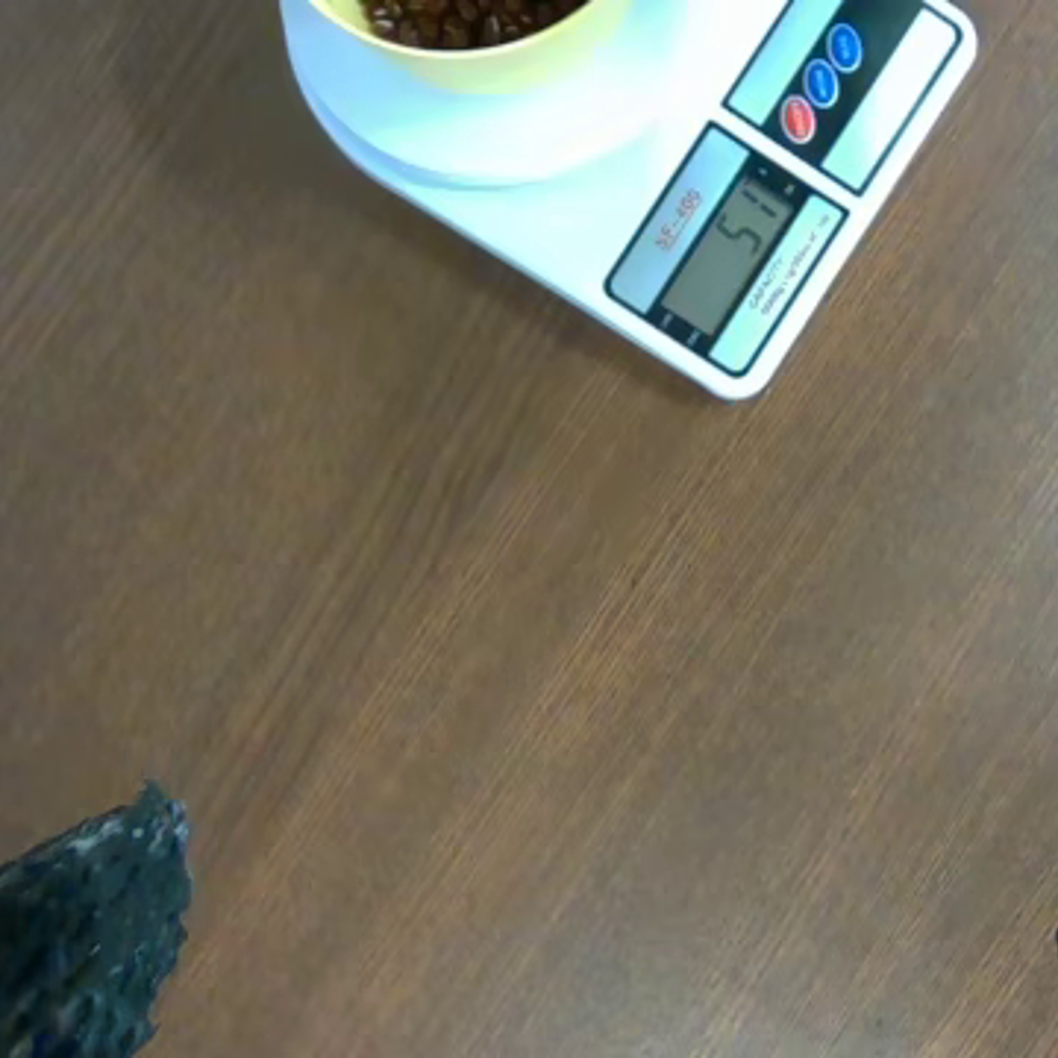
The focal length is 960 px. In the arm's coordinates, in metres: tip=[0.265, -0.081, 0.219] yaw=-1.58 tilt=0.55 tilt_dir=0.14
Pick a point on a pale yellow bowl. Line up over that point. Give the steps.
Pale yellow bowl: at (506, 69)
Spot straight below the gripper: (701, 686)
Error right in the picture ≈ -0.056 m
Error up in the picture ≈ 0.182 m
Picture right, in the arm's axes = (cos(yaw), sin(yaw)) = (cos(-1.58), sin(-1.58)) = (-0.009, -1.000)
Picture up, in the arm's axes = (-sin(yaw), cos(yaw)) = (1.000, -0.009)
Move = error right × picture right + error up × picture up = -0.056 × (-0.009, -1.000) + 0.182 × (1.000, -0.009) = (0.183, 0.054) m
Target = tip + move = (0.265, -0.081) + (0.183, 0.054) = (0.448, -0.027) m
Distance to move = √(0.183² + 0.054²) = 0.191 m
Lined up before moving (within 0.02 m)? 0.191 ≥ 0.02, so no
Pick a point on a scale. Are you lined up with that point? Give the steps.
Scale: at (671, 180)
Spot straight below the gripper: (701, 686)
Error right in the picture ≈ -0.010 m
Error up in the picture ≈ 0.166 m
Picture right, in the arm's axes = (cos(yaw), sin(yaw)) = (cos(-1.58), sin(-1.58)) = (-0.009, -1.000)
Picture up, in the arm's axes = (-sin(yaw), cos(yaw)) = (1.000, -0.009)
Move = error right × picture right + error up × picture up = -0.010 × (-0.009, -1.000) + 0.166 × (1.000, -0.009) = (0.166, 0.009) m
Target = tip + move = (0.265, -0.081) + (0.166, 0.009) = (0.431, -0.072) m
Distance to move = √(0.166² + 0.009²) = 0.166 m
Lined up (within 0.02 m)? 0.166 ≥ 0.02, so no
